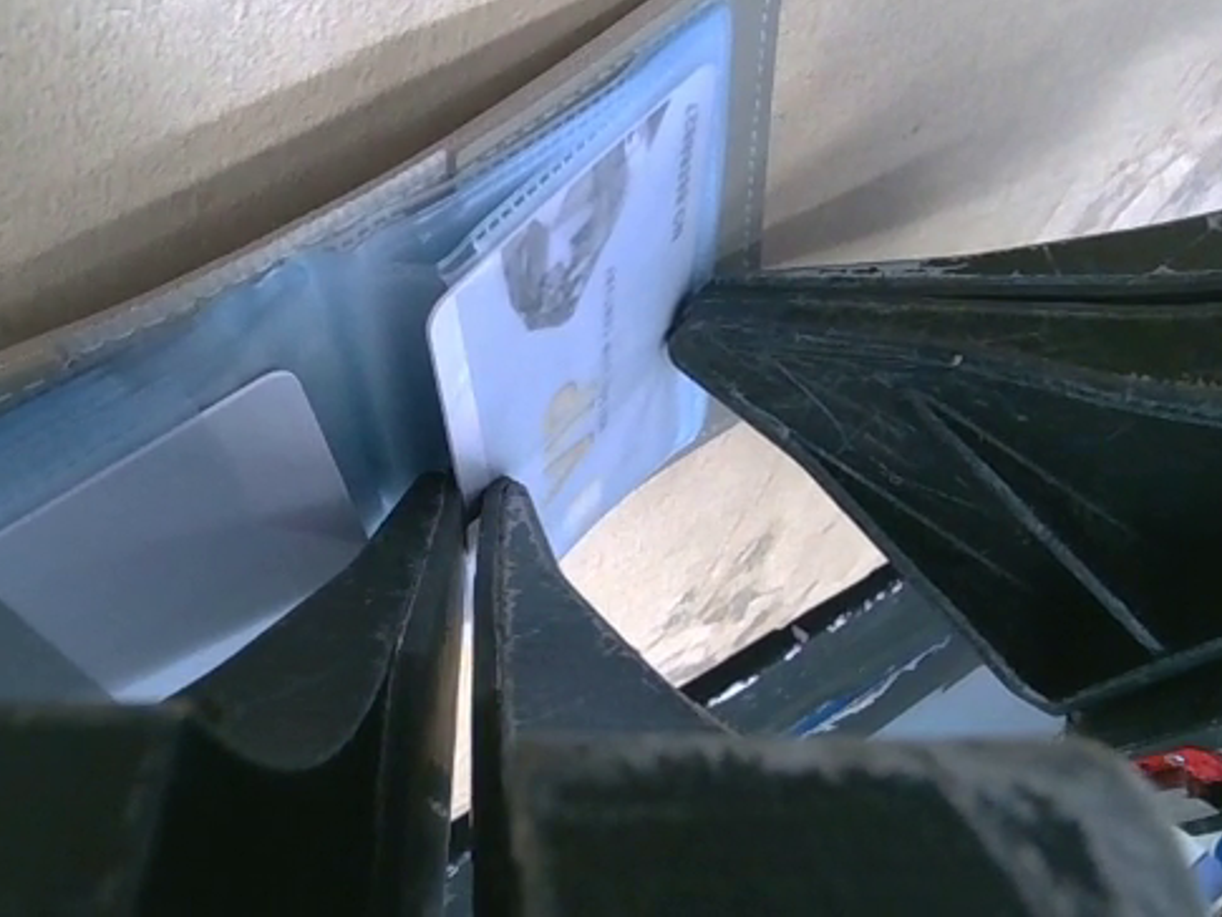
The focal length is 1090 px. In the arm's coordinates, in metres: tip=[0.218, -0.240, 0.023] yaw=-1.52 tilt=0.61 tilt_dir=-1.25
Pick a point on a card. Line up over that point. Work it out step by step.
Card: at (570, 401)
Going straight down, the gripper lands at: (407, 421)
Gap right in the picture ≈ 0.019 m
Gap up in the picture ≈ 0.005 m
Picture right, in the arm's axes = (cos(yaw), sin(yaw)) = (cos(-1.52), sin(-1.52)) = (0.051, -0.999)
Picture up, in the arm's axes = (-sin(yaw), cos(yaw)) = (0.999, 0.051)
Move = gap right × picture right + gap up × picture up = 0.019 × (0.051, -0.999) + 0.005 × (0.999, 0.051) = (0.006, -0.019) m
Target = tip + move = (0.218, -0.240) + (0.006, -0.019) = (0.224, -0.259) m
Distance to move = √(0.006² + (-0.019)²) = 0.01992 m
Lined up before moving (within 0.02 m)? 0.01992 < 0.02, so yes
